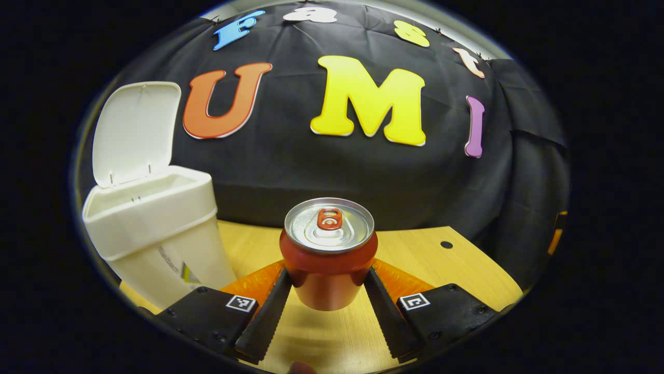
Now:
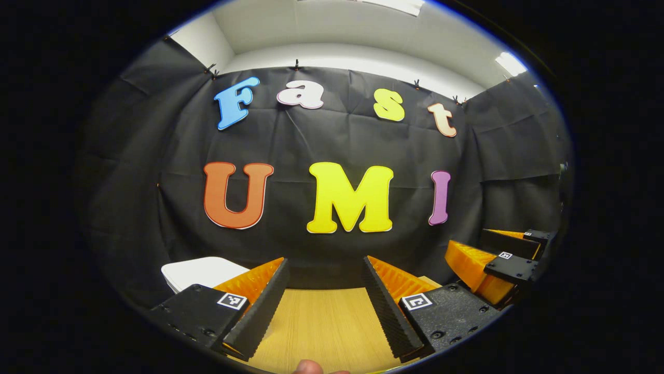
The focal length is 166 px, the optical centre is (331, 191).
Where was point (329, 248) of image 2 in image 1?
[342, 158]
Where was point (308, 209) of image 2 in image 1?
[313, 103]
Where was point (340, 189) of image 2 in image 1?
[358, 82]
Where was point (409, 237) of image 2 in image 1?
[445, 161]
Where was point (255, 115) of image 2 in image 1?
[257, 32]
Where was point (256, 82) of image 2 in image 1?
[261, 12]
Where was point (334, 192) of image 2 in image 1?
[350, 84]
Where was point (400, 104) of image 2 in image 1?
[424, 36]
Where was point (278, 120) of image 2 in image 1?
[283, 31]
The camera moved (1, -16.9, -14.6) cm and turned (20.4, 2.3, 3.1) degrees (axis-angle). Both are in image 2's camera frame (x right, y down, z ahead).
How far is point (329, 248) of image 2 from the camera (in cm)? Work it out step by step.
Match in image 1: (342, 158)
Lens distortion: too large to triangulate
Estimated depth ≈ 57.7 cm
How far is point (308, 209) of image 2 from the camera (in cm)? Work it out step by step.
Match in image 1: (313, 103)
Lens distortion: too large to triangulate
Estimated depth ≈ 58.5 cm
